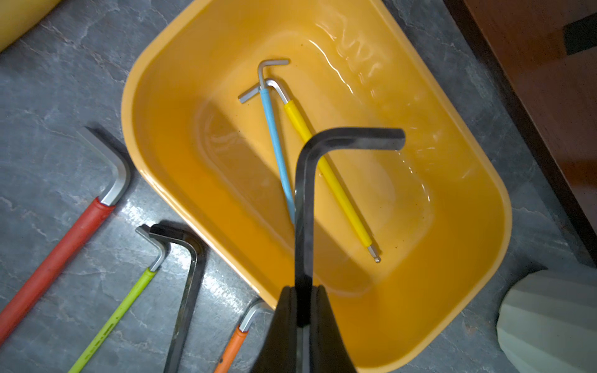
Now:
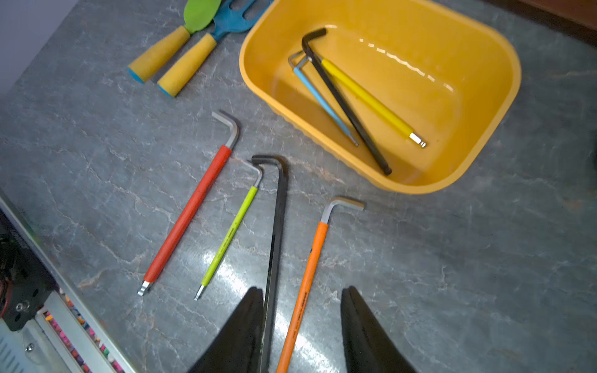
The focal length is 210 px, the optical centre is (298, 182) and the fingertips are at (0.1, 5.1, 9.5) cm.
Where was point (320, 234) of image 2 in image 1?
[235, 344]
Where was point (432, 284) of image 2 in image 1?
out of view
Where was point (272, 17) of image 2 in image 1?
[205, 20]
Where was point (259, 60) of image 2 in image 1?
[173, 83]
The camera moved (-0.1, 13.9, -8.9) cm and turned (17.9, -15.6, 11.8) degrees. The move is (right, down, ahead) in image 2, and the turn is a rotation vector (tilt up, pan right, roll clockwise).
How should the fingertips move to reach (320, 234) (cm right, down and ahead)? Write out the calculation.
In image 1: (235, 344)
Lens distortion: small
Corrected for the turn = (235, 344) rotated by (-17.9, 15.6, -11.8) degrees = (336, 488)
Shift in y = 488 − 234 = 254 px
Pixels from centre = 488 − 182 = 306 px
Depth = (focal length × move down − pixels from centre × move ahead) ÷ shift = (210 × 13.9 − 306 × (-8.9)) ÷ 254 = (2919 − (-2723.4)) ÷ 254 = 5642.4 ÷ 254 = 22.2 cm
Right of the camera ≈ 2.2 cm
Down from the camera ≈ 5.2 cm
From the fingertips = (right, down, depth) − fingertips = (2.2, 5.2, 22.2) − (0.1, 5.1, 9.5) = (2.1, 0.1, 12.7) cm
Would closing now pinch that exact spot? no
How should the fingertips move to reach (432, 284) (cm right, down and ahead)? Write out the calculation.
In image 1: out of view, so can't triangulate
Depth by eye ≈ 21.1 cm
Right of the camera ≈ 13.4 cm
Down from the camera ≈ 9.6 cm
From the fingertips = (right, down, depth) − fingertips = (13.4, 9.6, 21.1) − (0.1, 5.1, 9.5) = (13.3, 4.5, 11.6) cm
Would closing now pinch that exact spot? no
